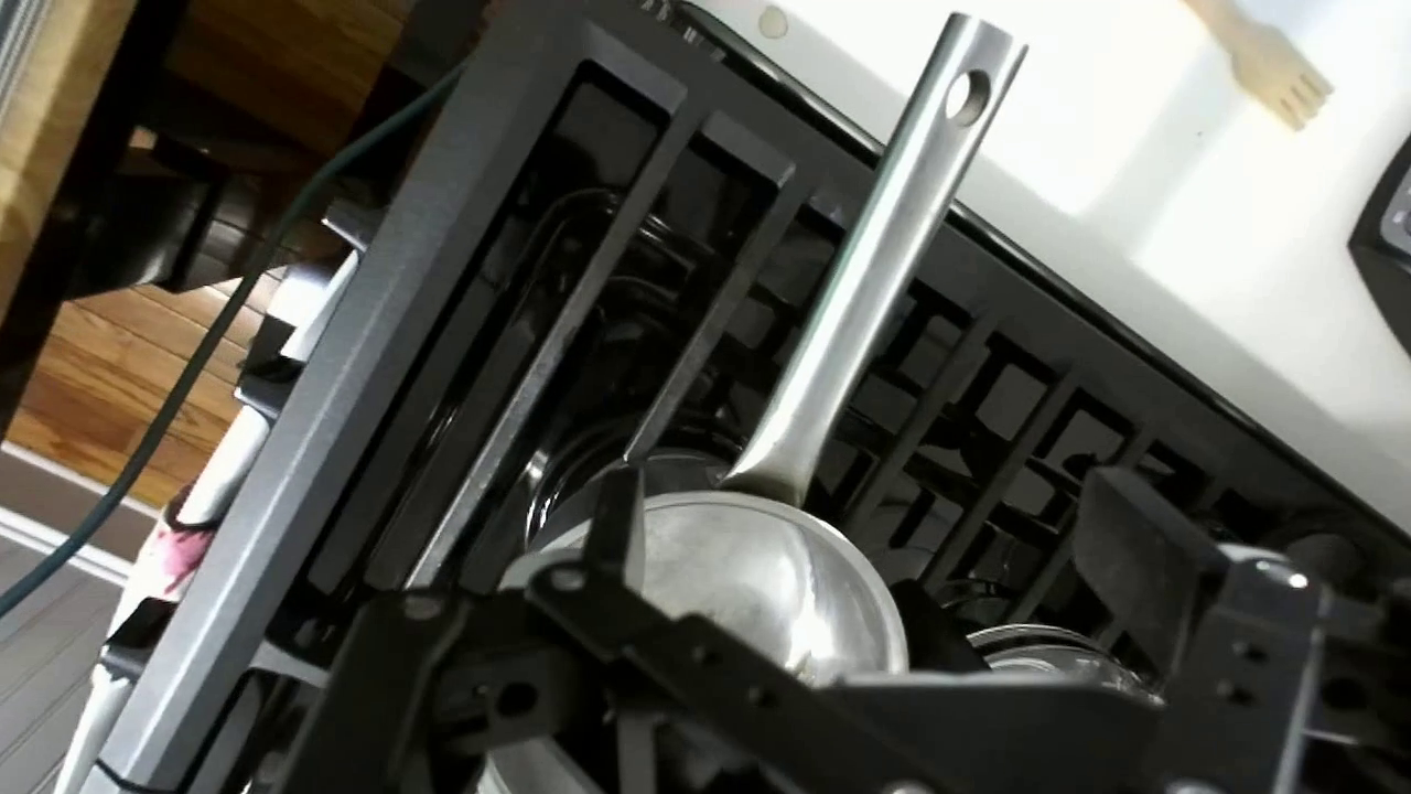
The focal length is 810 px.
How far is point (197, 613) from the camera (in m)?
0.334
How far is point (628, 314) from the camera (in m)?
0.379
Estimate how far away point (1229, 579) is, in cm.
11.8
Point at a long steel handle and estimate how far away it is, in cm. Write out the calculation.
Pixel: (977, 53)
Edges: (842, 249), (908, 281)
Size in pixels = sqrt((908 - 842)^2 + (281 - 249)^2) = 73 px
Physical size ≈ 2.2 cm
Distance = focal length * physical size / size in pixels = 810 * 2.2 / 73 = 24.4 cm
